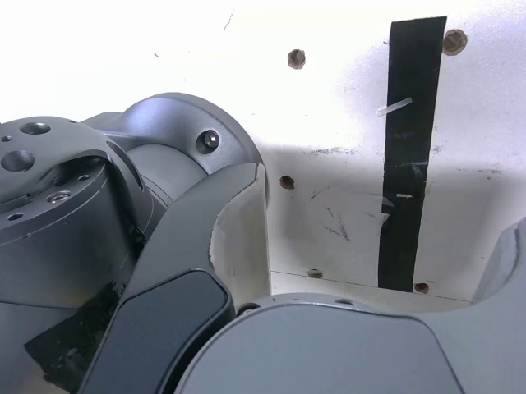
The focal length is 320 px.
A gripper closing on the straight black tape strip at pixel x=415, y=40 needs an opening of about 2.0 centimeters.
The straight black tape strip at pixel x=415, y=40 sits 13.1 centimeters from the camera.
